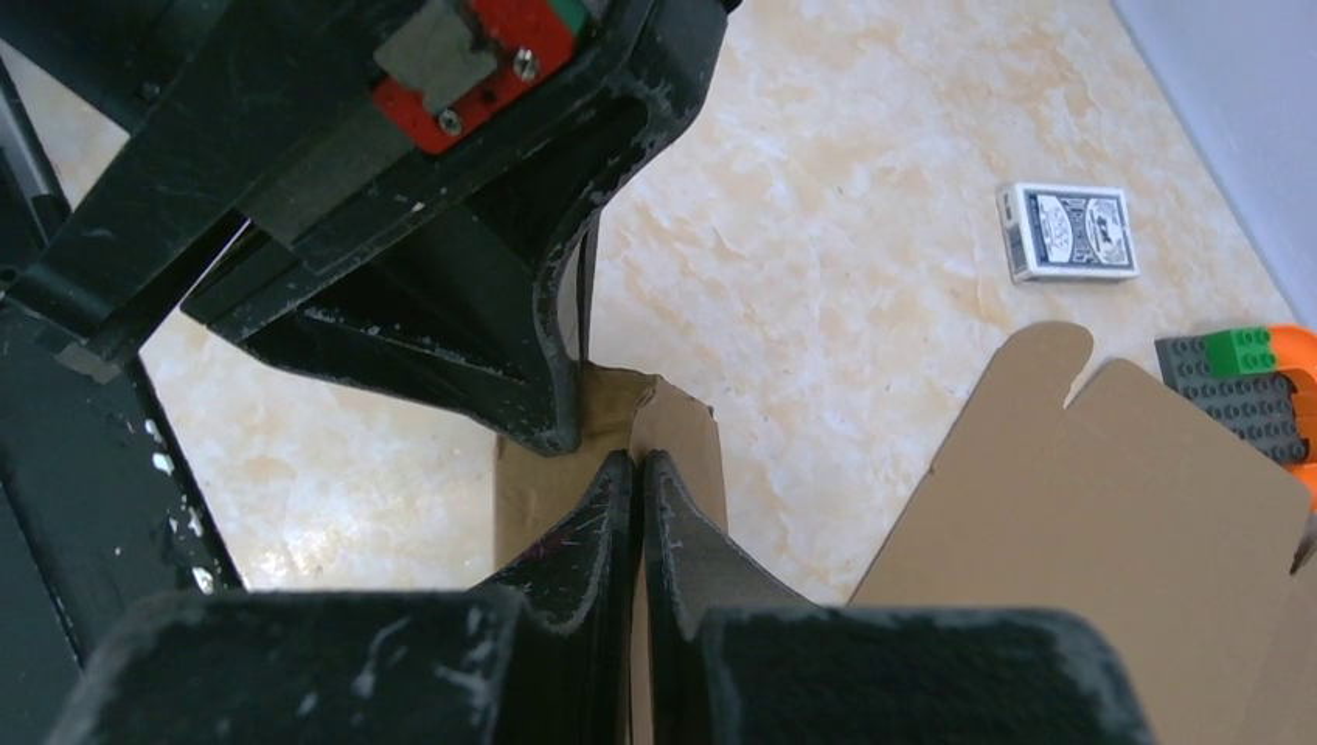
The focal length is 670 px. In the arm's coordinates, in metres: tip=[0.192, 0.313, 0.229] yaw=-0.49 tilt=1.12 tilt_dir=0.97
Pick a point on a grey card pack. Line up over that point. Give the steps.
Grey card pack: at (1063, 221)
Going straight down, the gripper lands at: (551, 508)
Offset right in the image: about 0.330 m
Offset up in the image: about 0.193 m
Image right, in the arm's axes = (cos(yaw), sin(yaw)) = (cos(-0.49), sin(-0.49)) = (0.882, -0.471)
Image up, in the arm's axes = (-sin(yaw), cos(yaw)) = (0.471, 0.882)
Move = offset right * image right + offset up * image up = 0.330 * (0.882, -0.471) + 0.193 * (0.471, 0.882) = (0.382, 0.015) m
Goal = tip + move = (0.192, 0.313) + (0.382, 0.015) = (0.574, 0.328) m
Length of the move = sqrt(0.382^2 + 0.015^2) = 0.382 m
Already lined up (within 0.02 m)? 0.382 >= 0.02, so no
